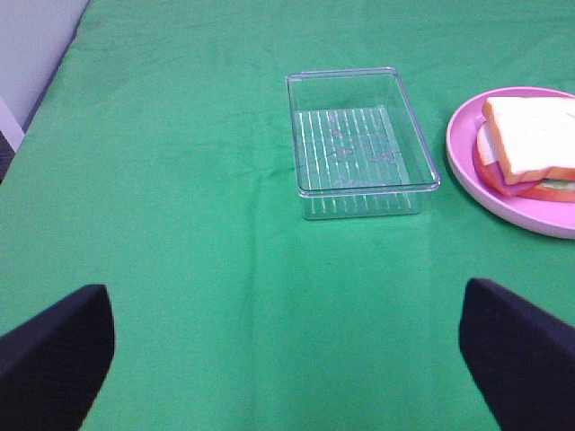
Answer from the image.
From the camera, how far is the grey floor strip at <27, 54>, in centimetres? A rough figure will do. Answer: 60
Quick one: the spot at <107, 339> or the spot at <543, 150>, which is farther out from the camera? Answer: spot at <543, 150>
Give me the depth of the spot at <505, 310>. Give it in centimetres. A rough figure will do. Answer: 10
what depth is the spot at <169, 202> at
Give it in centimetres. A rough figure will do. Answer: 47
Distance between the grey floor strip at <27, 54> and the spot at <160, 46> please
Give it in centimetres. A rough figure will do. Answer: 18
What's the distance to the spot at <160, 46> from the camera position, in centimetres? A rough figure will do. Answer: 67
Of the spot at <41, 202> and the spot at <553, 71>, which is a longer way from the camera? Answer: spot at <553, 71>
